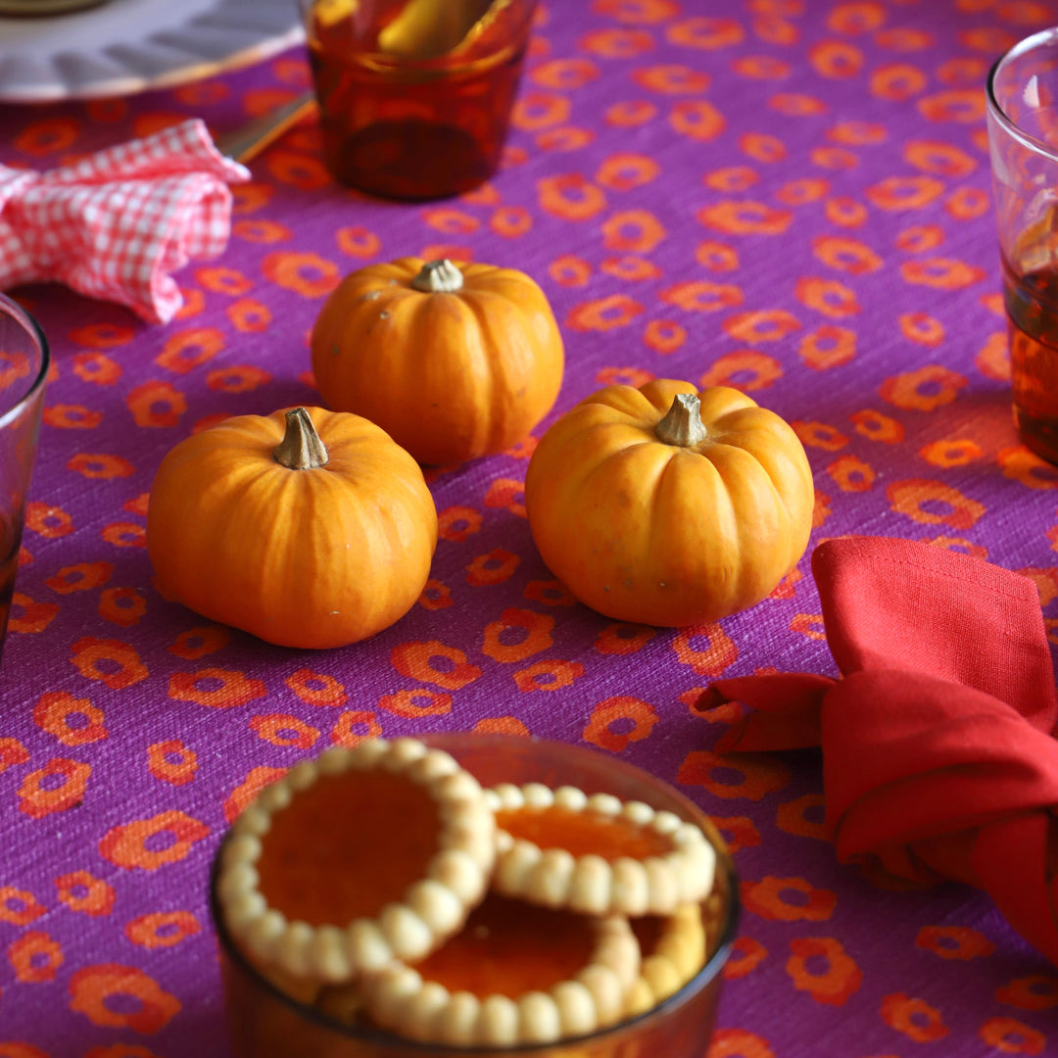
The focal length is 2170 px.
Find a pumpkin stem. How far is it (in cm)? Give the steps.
Location: (301, 444)
Opposite edges: (295, 408), (304, 468)
Size in the image = sqrt((304 - 295)^2 + (468 - 408)^2) = 61 px
True size ≈ 1.7 cm
Depth = focal length * true size / size in the image = 2170 * 1.7 / 61 = 60.5 cm
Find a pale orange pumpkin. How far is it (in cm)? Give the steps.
Location: (293, 527)
Opposite edges: (147, 510), (435, 542)
Size in the image = sqrt((435 - 147)^2 + (542 - 510)^2) = 290 px
True size ≈ 7.9 cm
Depth = focal length * true size / size in the image = 2170 * 7.9 / 290 = 59.1 cm
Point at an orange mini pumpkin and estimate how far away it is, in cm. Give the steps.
Location: (669, 502)
Opposite edges: (525, 498), (812, 505)
Size in the image = sqrt((812 - 525)^2 + (505 - 498)^2) = 287 px
True size ≈ 8.0 cm
Depth = focal length * true size / size in the image = 2170 * 8.0 / 287 = 60.5 cm
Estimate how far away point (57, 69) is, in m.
0.796
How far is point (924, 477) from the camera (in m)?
0.692
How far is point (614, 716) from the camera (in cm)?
59.2
